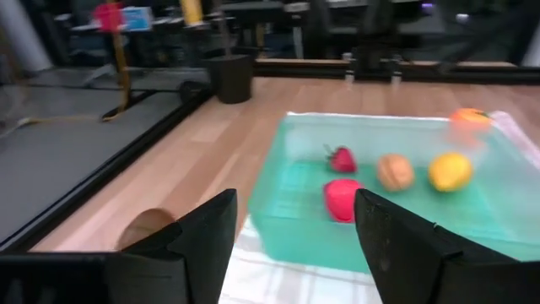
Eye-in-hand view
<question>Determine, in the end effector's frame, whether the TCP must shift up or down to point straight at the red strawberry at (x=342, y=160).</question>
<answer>down</answer>
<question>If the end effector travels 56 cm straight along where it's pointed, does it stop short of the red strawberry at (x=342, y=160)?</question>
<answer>no</answer>
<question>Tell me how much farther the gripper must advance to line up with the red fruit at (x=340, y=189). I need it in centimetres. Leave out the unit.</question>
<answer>15.2</answer>
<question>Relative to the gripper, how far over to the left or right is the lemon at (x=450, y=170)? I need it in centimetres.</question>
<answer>right 18.8</answer>
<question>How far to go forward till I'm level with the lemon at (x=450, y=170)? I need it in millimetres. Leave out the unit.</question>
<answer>182</answer>
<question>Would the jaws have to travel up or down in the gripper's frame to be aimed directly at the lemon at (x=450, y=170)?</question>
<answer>down</answer>
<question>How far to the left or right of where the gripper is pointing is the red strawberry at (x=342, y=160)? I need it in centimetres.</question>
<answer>right 7.9</answer>
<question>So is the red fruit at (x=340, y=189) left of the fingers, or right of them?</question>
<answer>right</answer>
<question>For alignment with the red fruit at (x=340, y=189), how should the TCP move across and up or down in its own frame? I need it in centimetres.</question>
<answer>right 5.8 / down 7.2</answer>
